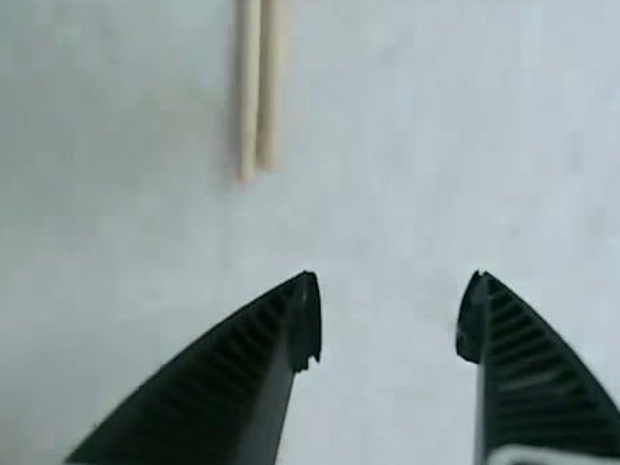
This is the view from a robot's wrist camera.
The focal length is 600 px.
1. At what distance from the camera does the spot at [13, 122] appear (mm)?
About 193 millimeters
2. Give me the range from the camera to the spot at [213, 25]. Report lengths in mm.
About 202 millimeters
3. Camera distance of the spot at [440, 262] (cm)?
About 21.8 centimeters
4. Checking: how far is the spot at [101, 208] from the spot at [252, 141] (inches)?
About 2.1 inches
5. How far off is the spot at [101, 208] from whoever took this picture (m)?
About 0.200 meters
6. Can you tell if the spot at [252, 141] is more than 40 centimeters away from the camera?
No
